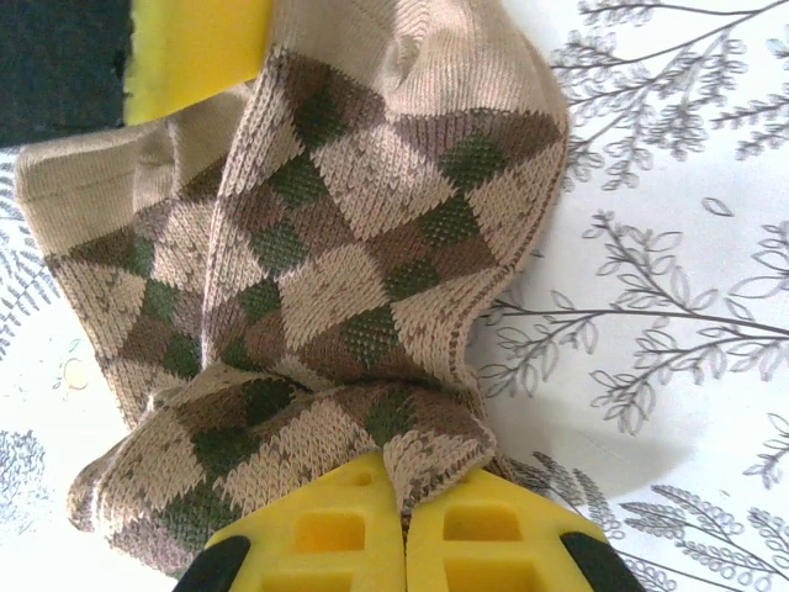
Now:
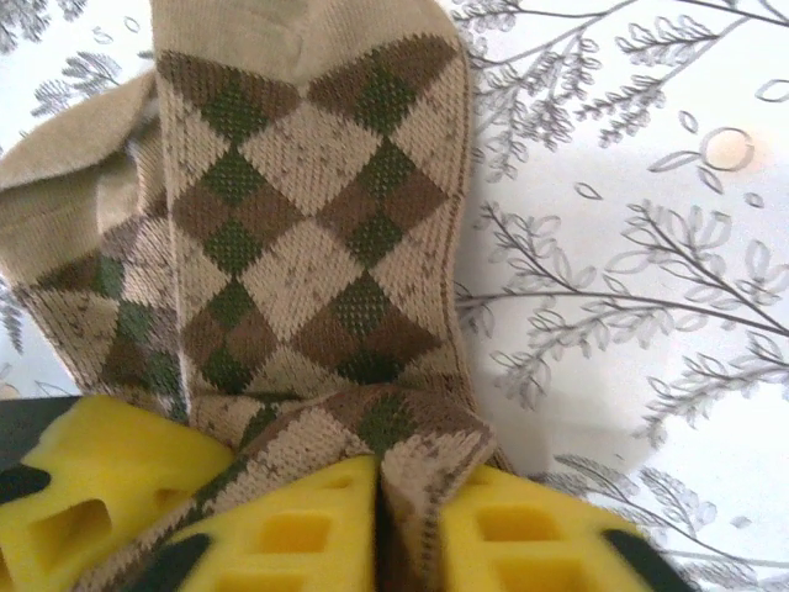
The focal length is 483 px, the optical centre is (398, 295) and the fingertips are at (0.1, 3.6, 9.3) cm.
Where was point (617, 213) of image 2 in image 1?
[749, 233]
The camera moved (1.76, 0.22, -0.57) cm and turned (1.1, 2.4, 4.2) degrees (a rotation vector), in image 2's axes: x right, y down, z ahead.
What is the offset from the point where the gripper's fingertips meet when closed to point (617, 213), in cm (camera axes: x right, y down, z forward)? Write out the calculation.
Same point in image 1: (749, 233)
Lens distortion: small
Corrected for the turn = (749, 233) rotated by (-1.1, -2.4, -4.2) degrees = (713, 220)
Disparity in x = 713 - 617 = 96 px
Pixels from centre = 713 - 398 = 315 px
Depth = (focal length × move right - pixels from centre × move ahead) / disparity = (483 × 1.76 - 315 × (-0.57)) / 96 = (850.08 - (-179.55)) / 96 = 1029.63 / 96 = 10.7 cm
Right of the camera = (x - centre x) × depth / focal length = (617 - 398) × 10.7 / 483 = 4.9 cm
Down from the camera = (y - centre y) × depth / focal length = (213 - 295) × 10.7 / 483 = -1.8 cm
Offset = (right, down, depth) - fingertips = (4.9, -1.8, 10.7) - (0.1, 3.6, 9.3) = (4.8, -5.4, 1.4) cm
Would the fingertips close on that exact spot? no
